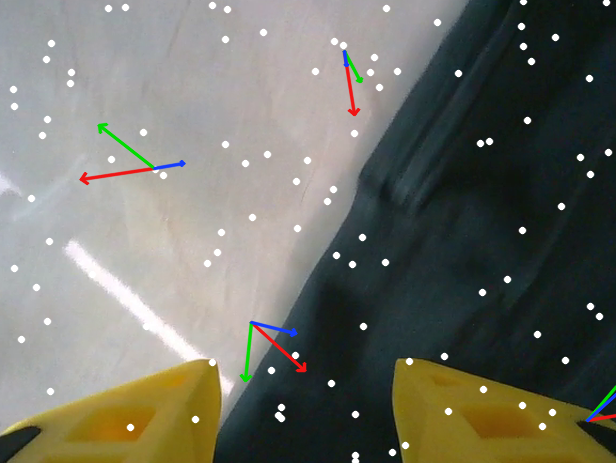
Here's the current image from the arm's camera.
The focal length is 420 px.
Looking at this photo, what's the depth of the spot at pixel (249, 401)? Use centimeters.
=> 15.6cm.
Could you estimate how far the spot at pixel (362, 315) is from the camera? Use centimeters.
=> 14.8cm.
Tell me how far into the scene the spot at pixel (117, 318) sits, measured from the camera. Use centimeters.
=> 13.0cm.
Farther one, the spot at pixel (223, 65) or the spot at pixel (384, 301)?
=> The spot at pixel (384, 301).
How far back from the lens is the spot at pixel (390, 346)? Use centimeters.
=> 15.5cm.
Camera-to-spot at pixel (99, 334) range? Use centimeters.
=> 13.0cm.
